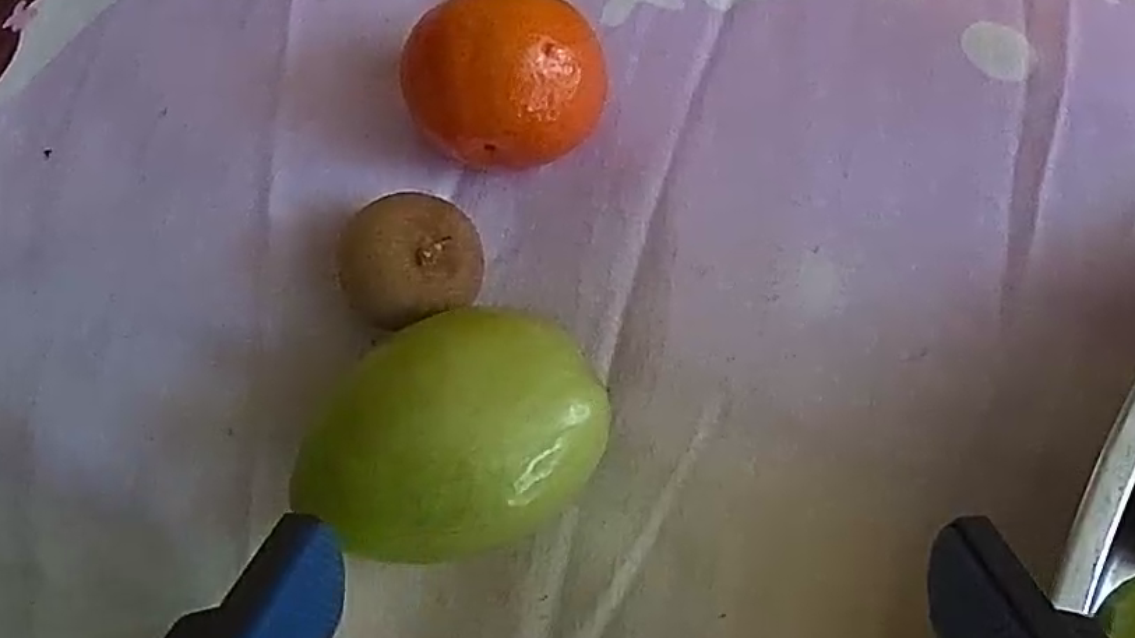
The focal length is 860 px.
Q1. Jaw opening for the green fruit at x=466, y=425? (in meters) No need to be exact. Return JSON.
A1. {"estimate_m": 0.05}

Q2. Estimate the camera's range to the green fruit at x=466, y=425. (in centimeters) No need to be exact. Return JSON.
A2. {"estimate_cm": 12}

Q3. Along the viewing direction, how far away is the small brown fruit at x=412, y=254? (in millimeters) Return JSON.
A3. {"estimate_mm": 139}

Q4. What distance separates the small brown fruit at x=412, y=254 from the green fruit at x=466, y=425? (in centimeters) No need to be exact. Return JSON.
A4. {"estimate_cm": 3}

